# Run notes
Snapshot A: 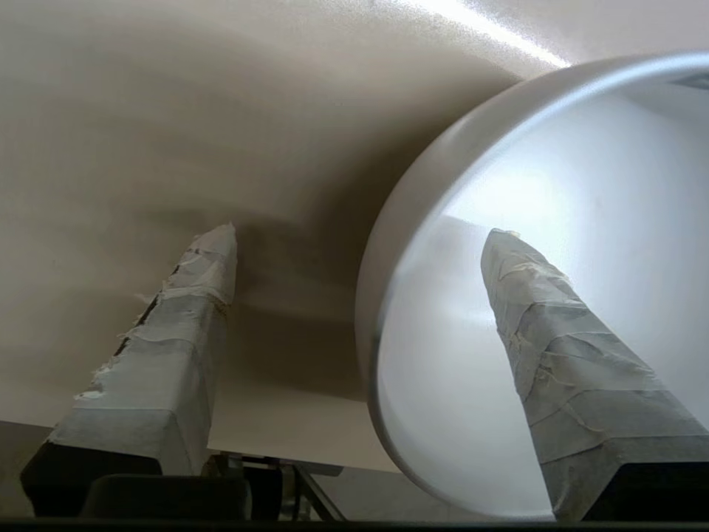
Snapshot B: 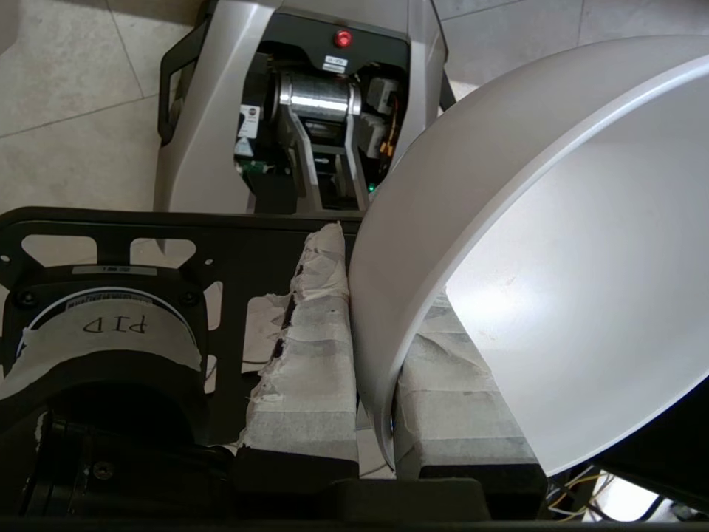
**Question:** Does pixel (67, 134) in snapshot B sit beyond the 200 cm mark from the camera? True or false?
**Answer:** false

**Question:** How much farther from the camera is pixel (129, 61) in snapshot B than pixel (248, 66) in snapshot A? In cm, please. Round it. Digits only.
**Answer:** 81

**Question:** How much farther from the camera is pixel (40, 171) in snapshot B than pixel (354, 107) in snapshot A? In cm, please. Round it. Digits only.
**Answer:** 84

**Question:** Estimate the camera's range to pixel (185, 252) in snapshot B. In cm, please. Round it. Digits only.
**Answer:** 26

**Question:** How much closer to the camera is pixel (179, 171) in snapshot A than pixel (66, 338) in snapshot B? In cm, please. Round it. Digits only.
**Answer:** 4

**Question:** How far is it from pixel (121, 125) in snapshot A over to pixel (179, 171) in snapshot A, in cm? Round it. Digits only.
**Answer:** 2

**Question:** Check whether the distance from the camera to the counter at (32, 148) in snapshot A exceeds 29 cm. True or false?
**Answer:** false

